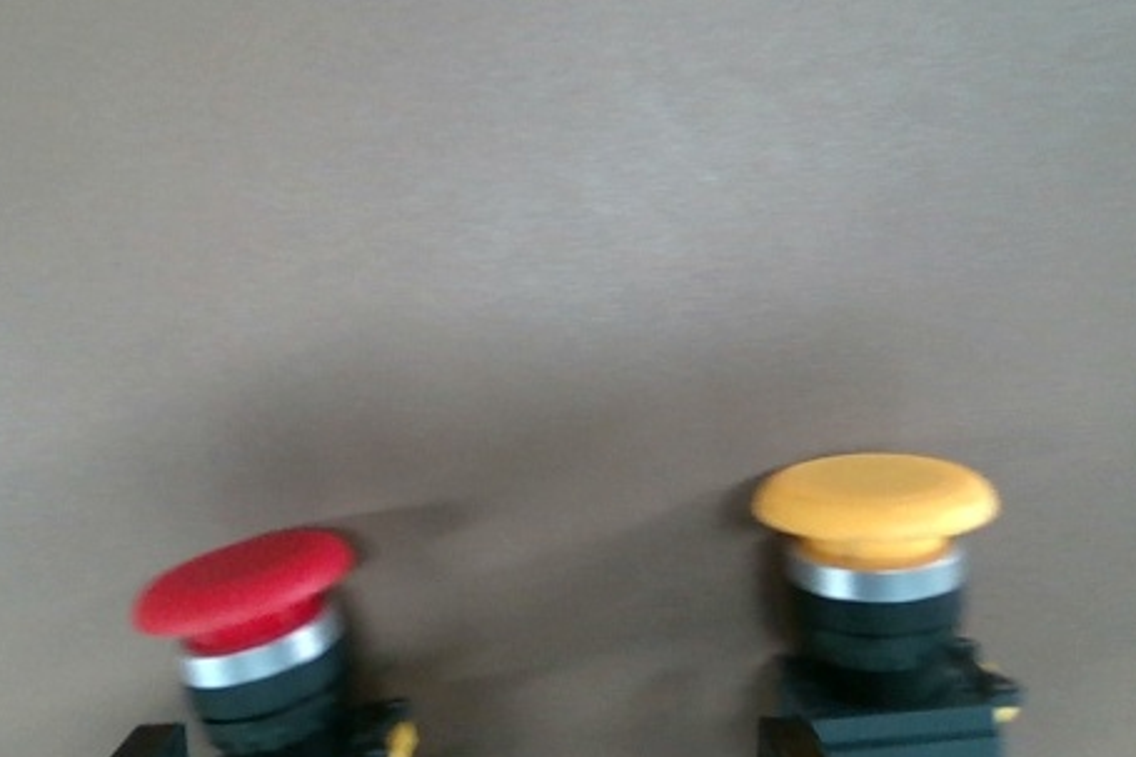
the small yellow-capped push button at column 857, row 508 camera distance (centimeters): 16.1
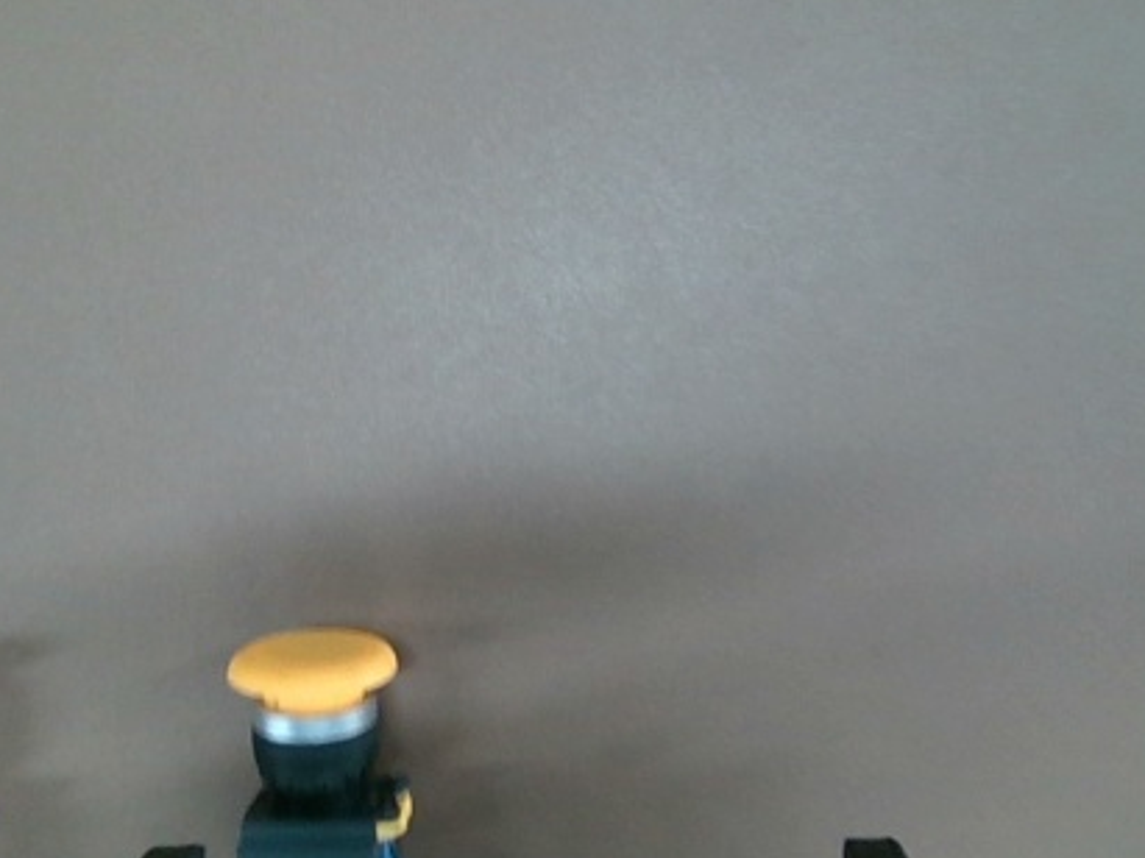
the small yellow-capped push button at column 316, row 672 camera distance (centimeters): 24.6
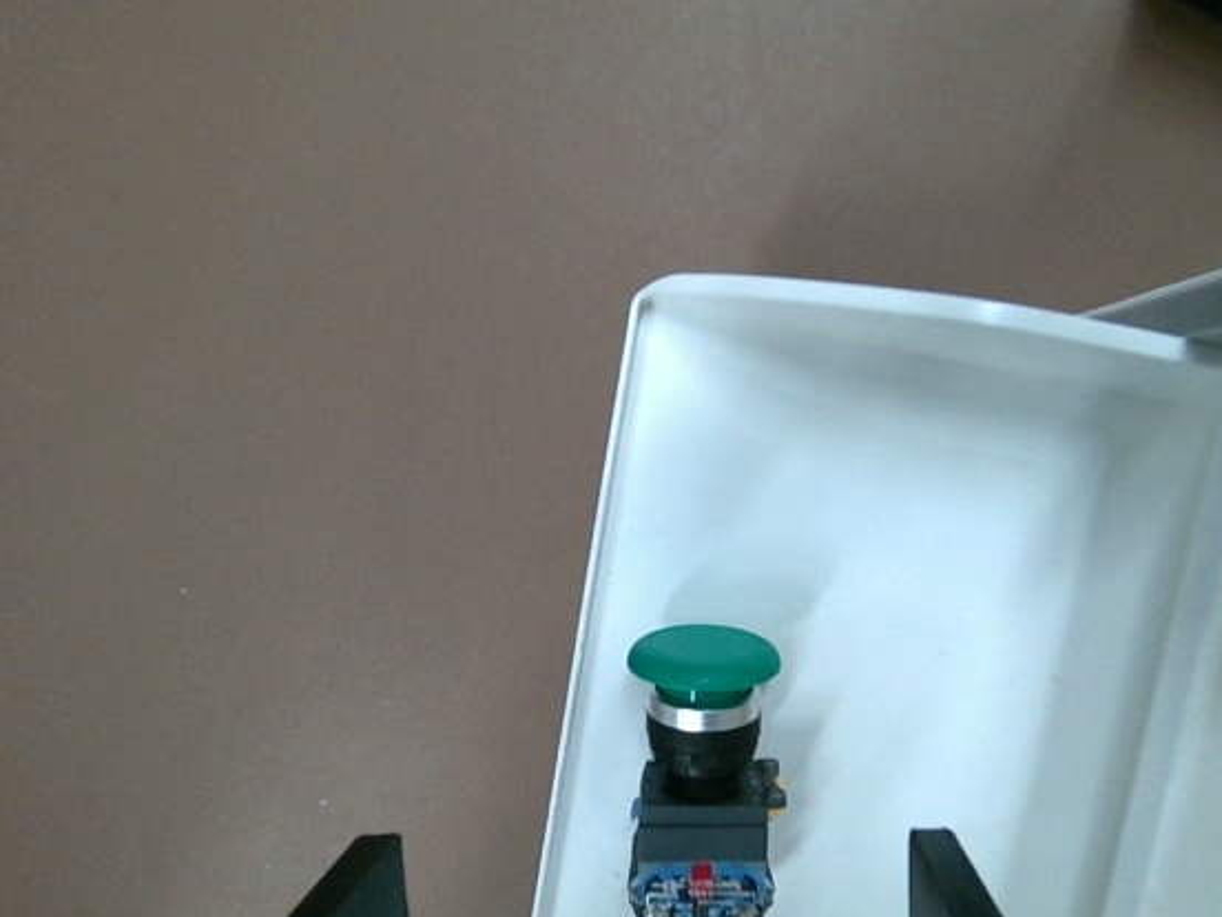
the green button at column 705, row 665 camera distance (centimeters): 21.3
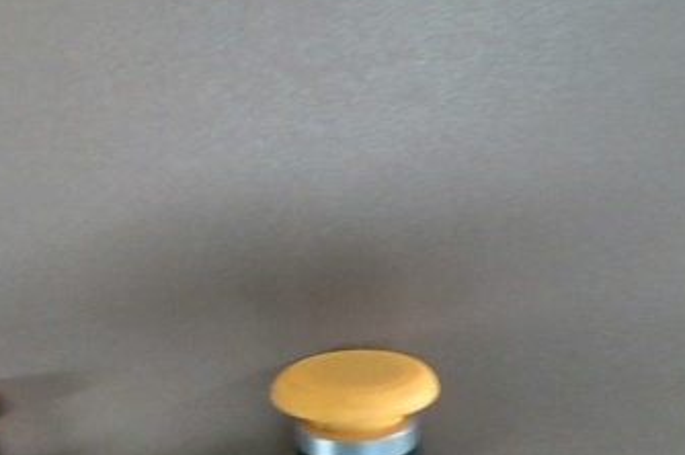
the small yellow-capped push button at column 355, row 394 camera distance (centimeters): 18.0
